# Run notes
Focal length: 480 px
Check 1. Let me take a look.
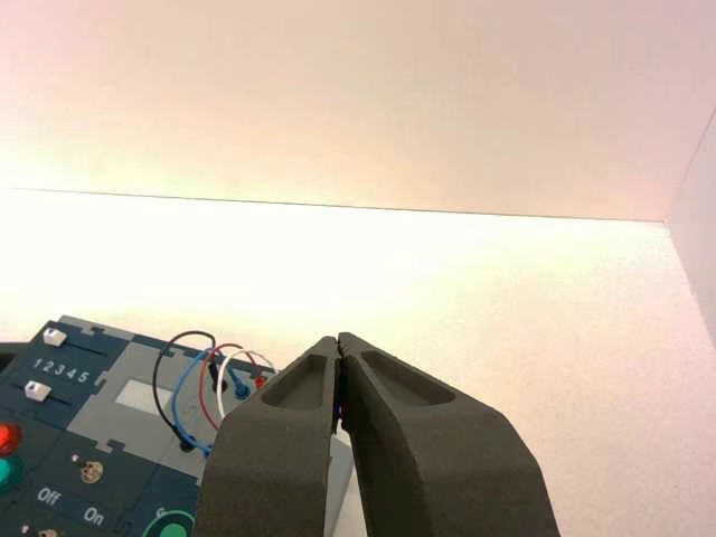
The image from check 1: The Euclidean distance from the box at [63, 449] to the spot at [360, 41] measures 52.1 cm.
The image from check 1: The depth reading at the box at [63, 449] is 37.6 cm.
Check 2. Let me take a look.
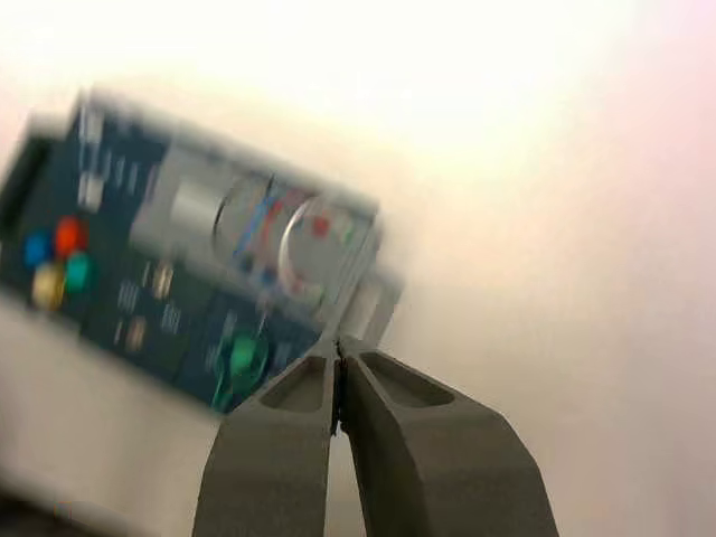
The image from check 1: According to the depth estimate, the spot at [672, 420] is 46.3 cm from the camera.
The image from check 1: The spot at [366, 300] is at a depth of 58.5 cm.
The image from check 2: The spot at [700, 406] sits 46.1 cm from the camera.
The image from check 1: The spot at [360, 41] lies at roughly 55.7 cm from the camera.
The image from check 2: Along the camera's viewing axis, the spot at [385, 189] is 50.5 cm out.
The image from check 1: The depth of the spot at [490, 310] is 56.6 cm.
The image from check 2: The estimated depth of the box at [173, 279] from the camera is 41.8 cm.
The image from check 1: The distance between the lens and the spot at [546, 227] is 66.5 cm.
